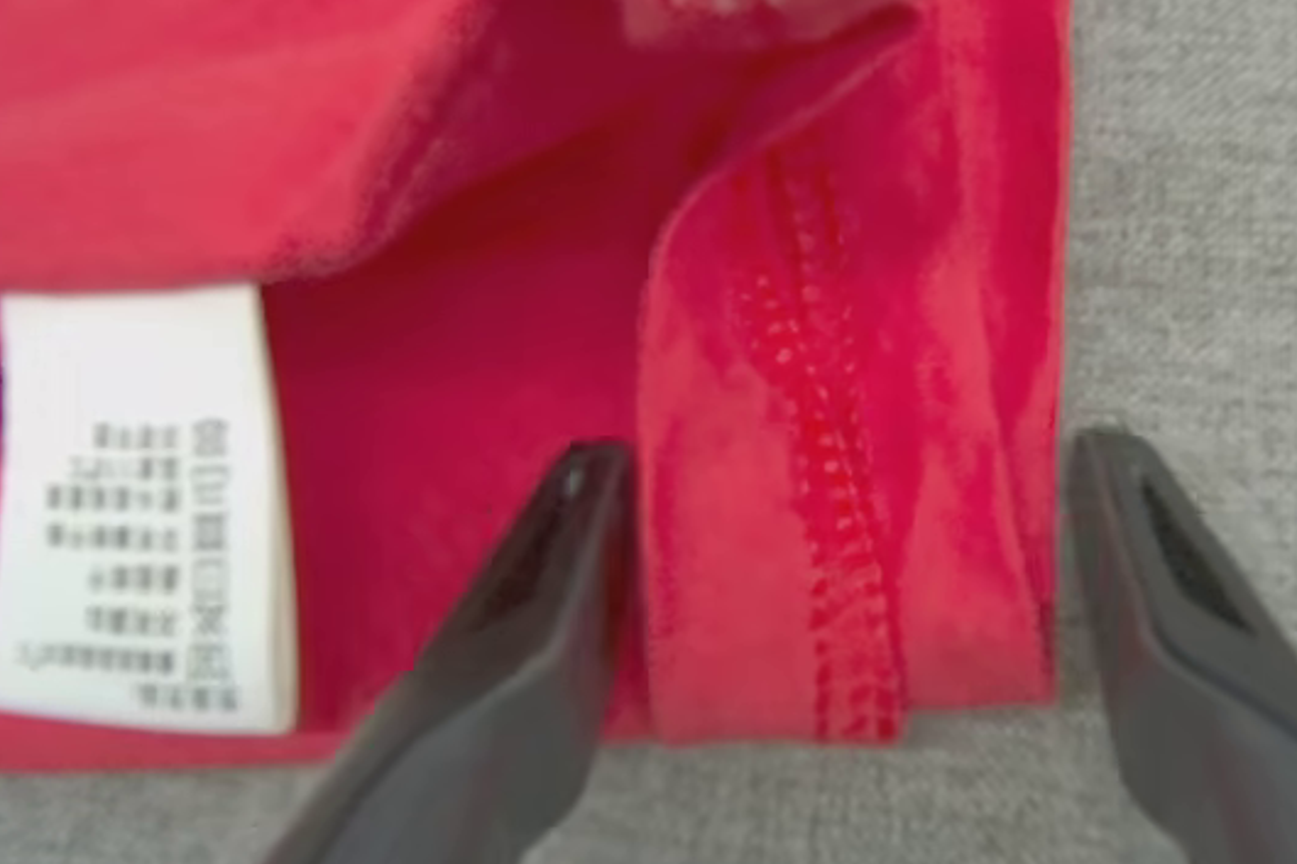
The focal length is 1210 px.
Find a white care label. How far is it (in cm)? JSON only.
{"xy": [138, 505], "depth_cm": 8.9}
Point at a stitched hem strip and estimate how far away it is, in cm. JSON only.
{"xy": [840, 576], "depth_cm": 9.6}
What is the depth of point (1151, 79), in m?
0.114
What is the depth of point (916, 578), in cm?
9.6
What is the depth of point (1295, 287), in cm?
10.5
